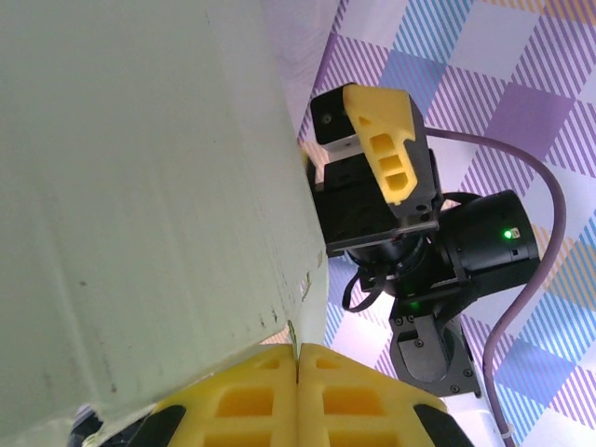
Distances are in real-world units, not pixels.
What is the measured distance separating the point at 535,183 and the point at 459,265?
0.347 meters

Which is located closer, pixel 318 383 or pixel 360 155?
pixel 318 383

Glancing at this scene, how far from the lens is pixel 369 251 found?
254mm

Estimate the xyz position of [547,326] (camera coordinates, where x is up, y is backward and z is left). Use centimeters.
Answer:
(-15.4, -54.8, -38.5)

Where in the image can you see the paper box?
(140, 186)

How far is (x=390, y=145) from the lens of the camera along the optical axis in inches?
7.10

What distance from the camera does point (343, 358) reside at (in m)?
0.079

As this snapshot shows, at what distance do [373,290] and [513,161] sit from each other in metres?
0.372

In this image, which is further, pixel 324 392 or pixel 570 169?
pixel 570 169

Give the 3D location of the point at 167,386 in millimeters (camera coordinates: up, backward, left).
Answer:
(-34, -75, 26)

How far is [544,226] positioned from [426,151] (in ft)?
1.465

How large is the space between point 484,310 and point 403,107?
47.0 cm

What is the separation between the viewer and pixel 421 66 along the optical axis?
54.9cm

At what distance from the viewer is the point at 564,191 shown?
0.510 m

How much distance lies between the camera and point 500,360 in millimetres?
581

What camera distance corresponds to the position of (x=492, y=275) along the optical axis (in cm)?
27.4

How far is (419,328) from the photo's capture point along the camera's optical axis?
27.6 centimetres
